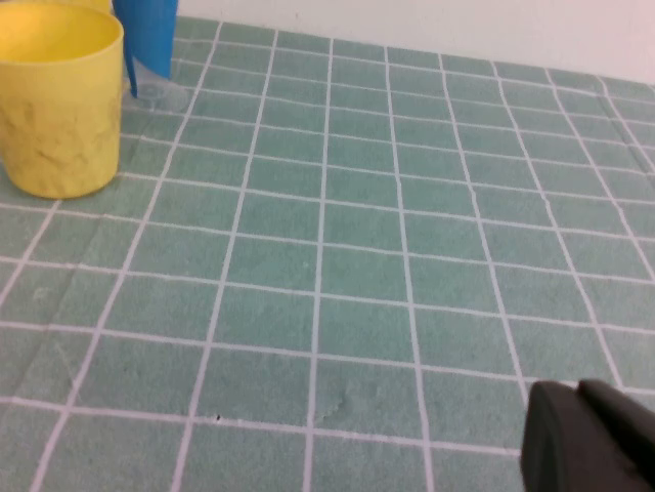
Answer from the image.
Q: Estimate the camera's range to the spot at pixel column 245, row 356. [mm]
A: 284
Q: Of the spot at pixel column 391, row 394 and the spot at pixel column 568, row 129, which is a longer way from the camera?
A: spot at pixel column 568, row 129
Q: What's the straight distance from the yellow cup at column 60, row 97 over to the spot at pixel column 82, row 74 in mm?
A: 16
